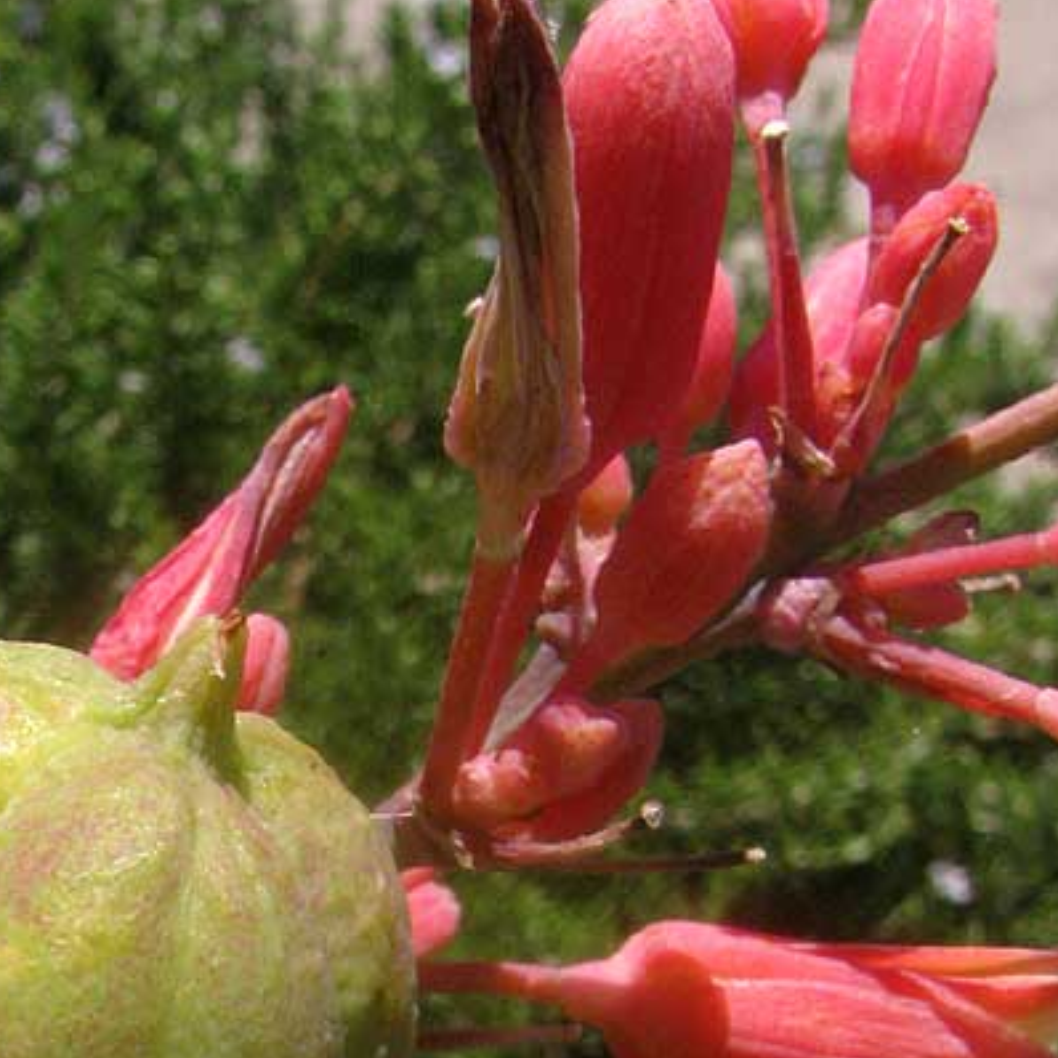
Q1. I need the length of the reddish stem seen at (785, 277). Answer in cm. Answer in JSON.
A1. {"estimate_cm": 1.6}

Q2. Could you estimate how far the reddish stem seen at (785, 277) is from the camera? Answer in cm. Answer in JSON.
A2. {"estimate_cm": 16.0}

